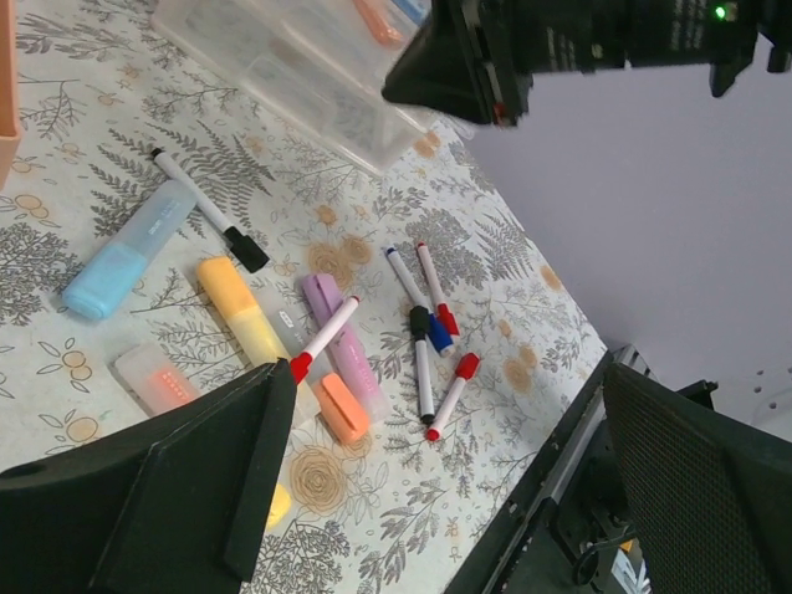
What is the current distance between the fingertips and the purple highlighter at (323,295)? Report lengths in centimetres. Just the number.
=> 25.4
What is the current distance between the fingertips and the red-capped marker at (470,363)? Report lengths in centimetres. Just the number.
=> 32.7
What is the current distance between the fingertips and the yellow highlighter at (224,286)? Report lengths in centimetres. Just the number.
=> 22.8
